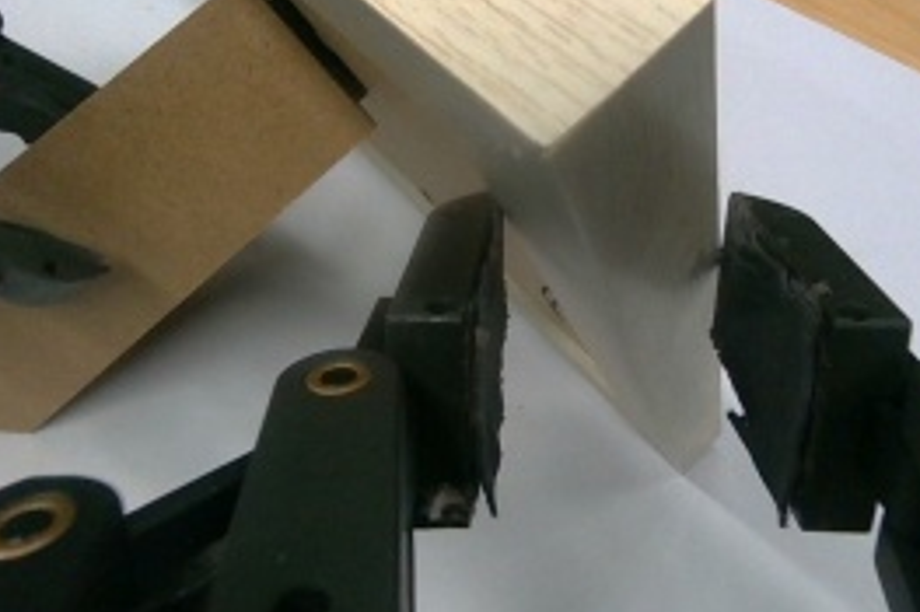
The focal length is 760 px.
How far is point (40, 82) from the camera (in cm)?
18.5
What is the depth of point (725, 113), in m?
0.337
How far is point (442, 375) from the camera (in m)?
0.074
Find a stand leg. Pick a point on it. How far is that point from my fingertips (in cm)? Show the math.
Where the fingertips would meet: at (597, 267), depth ≈ 11.2 cm
Stand leg: at (127, 204), depth ≈ 18.3 cm
Forward = object depth − fingertip depth = 18.3 − 11.2 = 7.1 cm
Right of the fingertips ≈ -10.8 cm
Down from the fingertips ≈ -1.1 cm
Distance = √(forward² + right² + down²) = √(7.1² + (-10.8)² + (-1.1)²) = 13.0 cm
